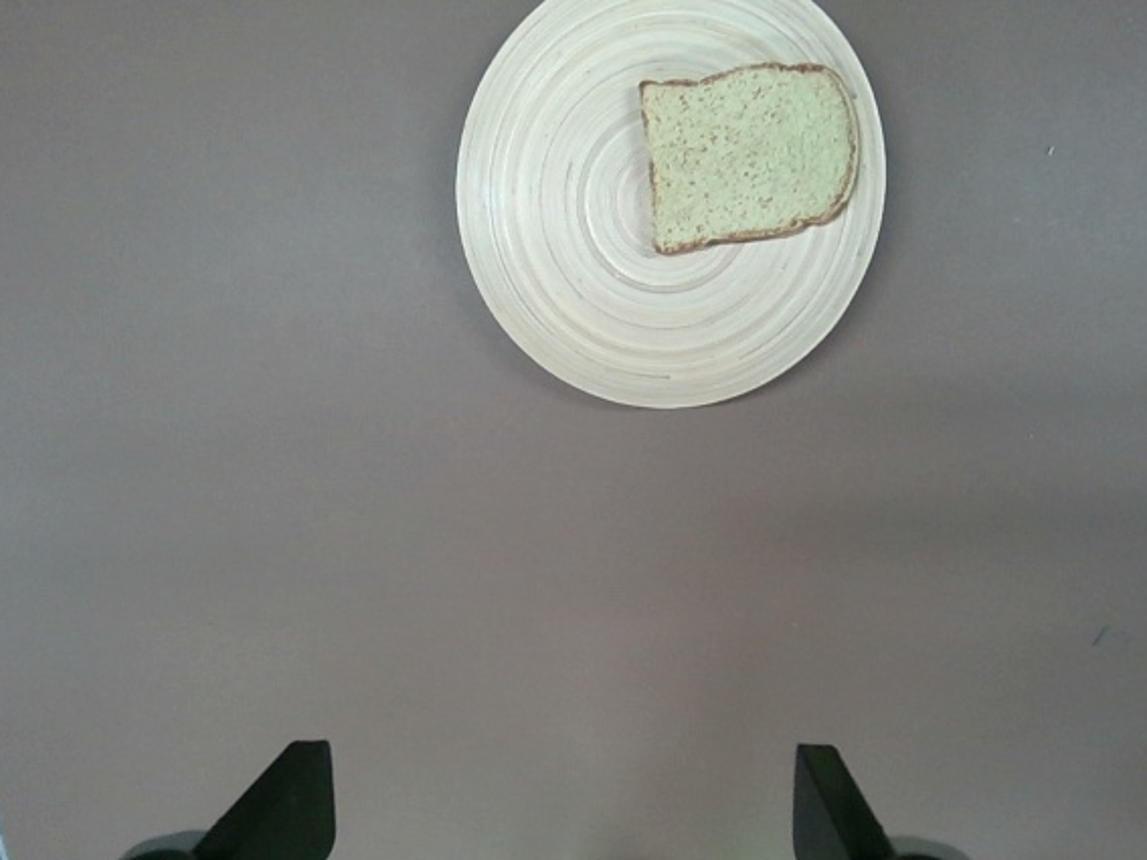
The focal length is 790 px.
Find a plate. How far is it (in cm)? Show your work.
Pixel: (644, 328)
Opposite edges: (458, 204), (883, 204)
Size in pixels = 883 − 458 = 425 px
Real size ≈ 30.9 cm
Depth = focal length × real size ÷ size in pixels = 790 × 30.9 ÷ 425 = 57.4 cm
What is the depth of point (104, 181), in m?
0.623
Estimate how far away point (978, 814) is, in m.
0.684
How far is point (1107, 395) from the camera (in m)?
0.590
